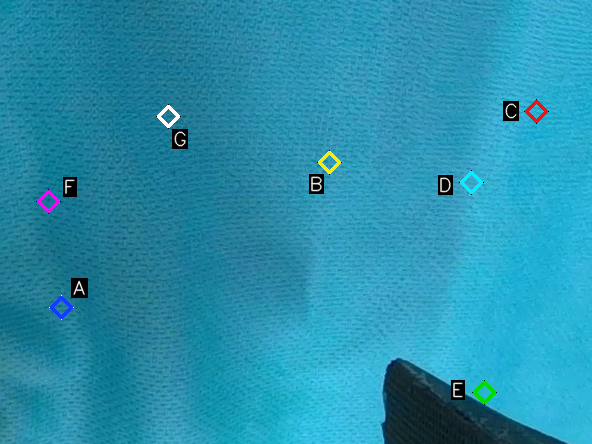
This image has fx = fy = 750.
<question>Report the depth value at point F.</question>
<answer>13.2 centimeters</answer>
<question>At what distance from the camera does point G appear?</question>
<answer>13.7 centimeters</answer>
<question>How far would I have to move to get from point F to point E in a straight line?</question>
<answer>12.9 centimeters</answer>
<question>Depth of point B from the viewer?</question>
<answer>15.6 centimeters</answer>
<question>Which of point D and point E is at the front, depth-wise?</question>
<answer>point D</answer>
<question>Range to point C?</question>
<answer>17.6 centimeters</answer>
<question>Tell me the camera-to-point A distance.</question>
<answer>14.1 centimeters</answer>
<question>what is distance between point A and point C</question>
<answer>11.1 centimeters</answer>
